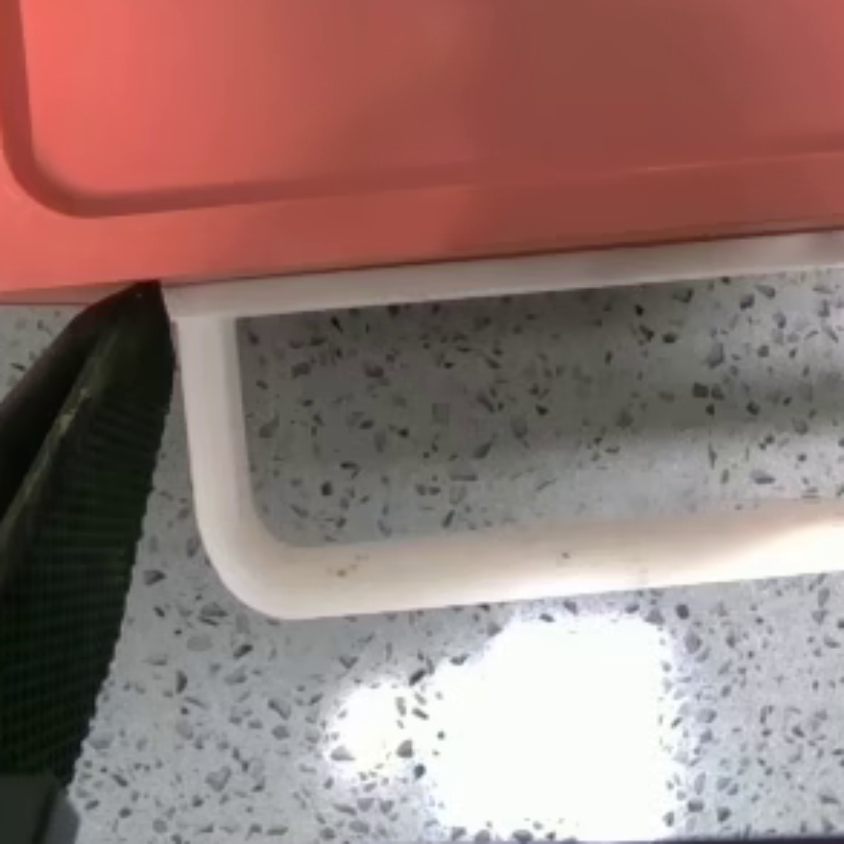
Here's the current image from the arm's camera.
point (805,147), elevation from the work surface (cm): 7.7
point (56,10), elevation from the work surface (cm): 7.4
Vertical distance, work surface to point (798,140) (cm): 7.7
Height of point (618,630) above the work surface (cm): 0.0
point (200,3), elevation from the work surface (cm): 7.4
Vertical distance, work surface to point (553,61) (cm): 7.5
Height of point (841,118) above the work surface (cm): 7.6
